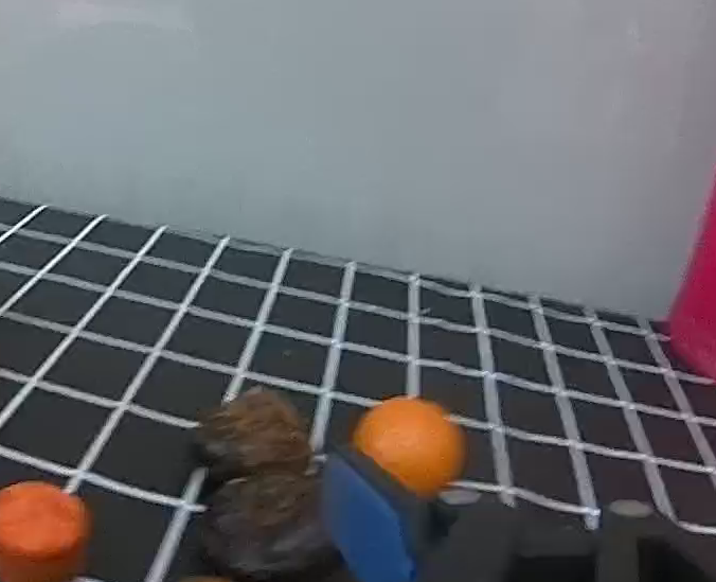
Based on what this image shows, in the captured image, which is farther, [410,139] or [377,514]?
[410,139]

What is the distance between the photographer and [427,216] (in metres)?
0.52

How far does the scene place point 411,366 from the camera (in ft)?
1.28

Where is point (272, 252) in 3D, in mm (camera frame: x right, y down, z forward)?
(-52, -23, 482)

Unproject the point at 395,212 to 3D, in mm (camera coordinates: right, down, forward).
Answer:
(25, -51, 516)

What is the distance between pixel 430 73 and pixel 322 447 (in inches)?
10.54

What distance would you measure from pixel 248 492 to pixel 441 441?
7.6cm

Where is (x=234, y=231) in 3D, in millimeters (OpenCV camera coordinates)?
(-82, -40, 523)

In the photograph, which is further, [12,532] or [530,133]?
[530,133]

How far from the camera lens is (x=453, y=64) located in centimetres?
48.1

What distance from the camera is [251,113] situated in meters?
0.49

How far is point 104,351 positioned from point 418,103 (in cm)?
26.0

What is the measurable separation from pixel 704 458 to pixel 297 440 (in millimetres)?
222

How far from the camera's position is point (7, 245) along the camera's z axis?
0.41m

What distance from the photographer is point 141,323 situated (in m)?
0.37

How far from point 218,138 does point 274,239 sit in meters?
0.08

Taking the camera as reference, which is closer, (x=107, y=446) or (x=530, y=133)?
(x=107, y=446)

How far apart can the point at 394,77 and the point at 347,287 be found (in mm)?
137

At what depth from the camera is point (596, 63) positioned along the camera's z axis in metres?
0.48

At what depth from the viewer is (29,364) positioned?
0.32m

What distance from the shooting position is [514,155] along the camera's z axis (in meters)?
0.50

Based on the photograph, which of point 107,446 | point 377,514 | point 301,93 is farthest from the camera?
point 301,93

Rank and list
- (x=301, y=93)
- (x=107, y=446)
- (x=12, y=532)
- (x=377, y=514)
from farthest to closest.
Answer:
(x=301, y=93) → (x=107, y=446) → (x=12, y=532) → (x=377, y=514)
